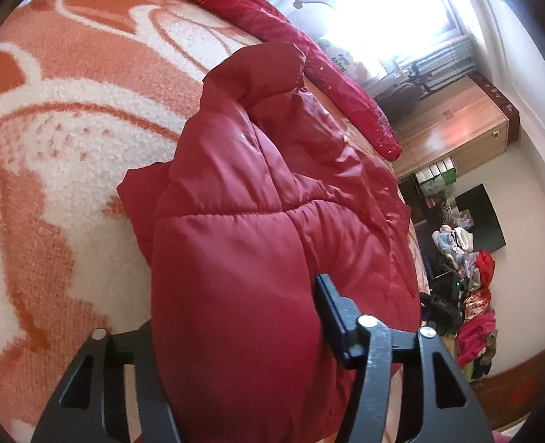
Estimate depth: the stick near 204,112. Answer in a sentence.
This image doesn't seem to have a stick in it.
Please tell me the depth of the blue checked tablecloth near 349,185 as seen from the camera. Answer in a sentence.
I can't answer that: there isn't a blue checked tablecloth in the photo.
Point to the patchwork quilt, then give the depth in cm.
I can't see the patchwork quilt here.
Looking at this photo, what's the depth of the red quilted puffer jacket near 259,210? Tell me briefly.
9.5 centimetres.
